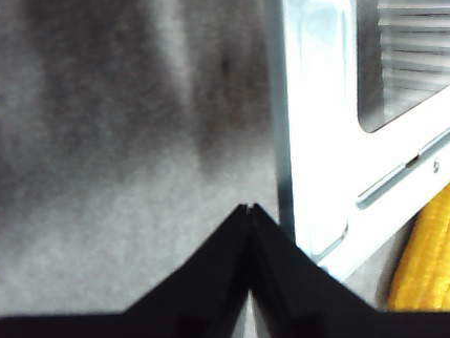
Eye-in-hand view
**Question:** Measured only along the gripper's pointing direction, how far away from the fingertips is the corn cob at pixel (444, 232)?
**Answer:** Close to 138 millimeters.

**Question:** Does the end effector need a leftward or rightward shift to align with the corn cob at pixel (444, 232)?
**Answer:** Confirmed: right.

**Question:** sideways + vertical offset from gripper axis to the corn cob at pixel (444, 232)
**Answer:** Shift 115 millimeters to the right and 89 millimeters down.

